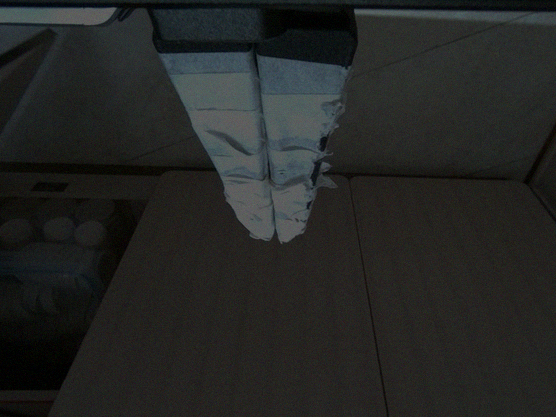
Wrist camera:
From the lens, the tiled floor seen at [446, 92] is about 75.6 cm away.
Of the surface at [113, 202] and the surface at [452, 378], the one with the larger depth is the surface at [113, 202].
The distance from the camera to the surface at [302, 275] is 63.5 cm.
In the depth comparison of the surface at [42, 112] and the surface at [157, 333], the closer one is the surface at [157, 333].
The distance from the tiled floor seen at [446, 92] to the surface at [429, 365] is 54.2 cm.
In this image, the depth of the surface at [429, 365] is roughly 51.0 cm.
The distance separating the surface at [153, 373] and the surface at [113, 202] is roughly 47.3 cm.
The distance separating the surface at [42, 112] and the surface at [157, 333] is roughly 57.9 cm.
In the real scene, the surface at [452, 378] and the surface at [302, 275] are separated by 26.8 cm, point to point.
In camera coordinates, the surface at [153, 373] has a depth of 51.2 cm.
